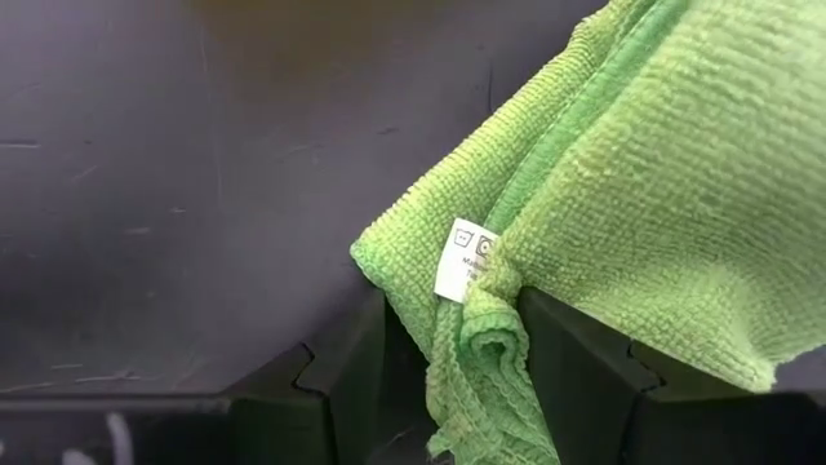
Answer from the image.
Query: In the picture from the camera on the wrist, what's the up/down difference between the small white care label and the gripper's direction line?
Result: Up 14 mm.
